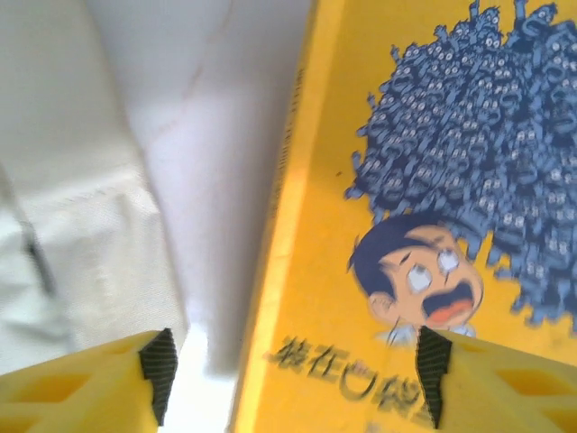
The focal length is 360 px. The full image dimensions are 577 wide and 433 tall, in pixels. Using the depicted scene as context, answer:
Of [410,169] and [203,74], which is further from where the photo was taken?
[203,74]

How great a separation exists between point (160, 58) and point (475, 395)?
158mm

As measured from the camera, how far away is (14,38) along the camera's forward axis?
0.114m

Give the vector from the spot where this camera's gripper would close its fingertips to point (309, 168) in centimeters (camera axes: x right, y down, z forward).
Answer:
(0.6, -5.2, 4.0)

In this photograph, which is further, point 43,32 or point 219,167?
point 219,167

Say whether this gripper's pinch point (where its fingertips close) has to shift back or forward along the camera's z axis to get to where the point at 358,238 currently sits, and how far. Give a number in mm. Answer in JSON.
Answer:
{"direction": "forward", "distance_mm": 39}

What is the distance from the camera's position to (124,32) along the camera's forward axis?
0.463 feet

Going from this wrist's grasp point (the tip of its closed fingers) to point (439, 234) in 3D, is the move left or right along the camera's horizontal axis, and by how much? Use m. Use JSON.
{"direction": "right", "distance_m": 0.052}

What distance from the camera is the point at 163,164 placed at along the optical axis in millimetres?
158

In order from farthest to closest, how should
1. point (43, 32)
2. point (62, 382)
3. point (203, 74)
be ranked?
point (203, 74)
point (43, 32)
point (62, 382)

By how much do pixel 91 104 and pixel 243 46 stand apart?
7.3 centimetres

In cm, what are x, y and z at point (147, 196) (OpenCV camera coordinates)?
(-6.1, -0.8, 15.2)

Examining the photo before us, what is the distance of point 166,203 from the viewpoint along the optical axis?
0.529 feet

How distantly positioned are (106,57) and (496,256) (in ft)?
0.532

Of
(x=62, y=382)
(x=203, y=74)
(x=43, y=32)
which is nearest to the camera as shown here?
(x=62, y=382)

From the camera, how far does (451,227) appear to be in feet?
0.411

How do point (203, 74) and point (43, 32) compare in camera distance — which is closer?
point (43, 32)

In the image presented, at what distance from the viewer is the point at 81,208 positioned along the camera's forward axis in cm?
13.6

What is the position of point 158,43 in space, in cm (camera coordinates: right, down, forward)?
(-5.5, -7.2, 14.8)

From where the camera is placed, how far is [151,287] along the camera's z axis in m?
0.151

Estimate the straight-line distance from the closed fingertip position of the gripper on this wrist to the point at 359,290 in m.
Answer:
0.048

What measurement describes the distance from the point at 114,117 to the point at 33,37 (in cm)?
3.4

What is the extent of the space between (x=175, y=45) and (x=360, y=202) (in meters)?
0.104

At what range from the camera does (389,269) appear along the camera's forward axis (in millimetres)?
131

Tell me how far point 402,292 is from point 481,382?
0.067 m

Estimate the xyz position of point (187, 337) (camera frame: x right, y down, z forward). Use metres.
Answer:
(-0.050, 0.061, 0.175)

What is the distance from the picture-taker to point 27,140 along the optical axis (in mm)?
121
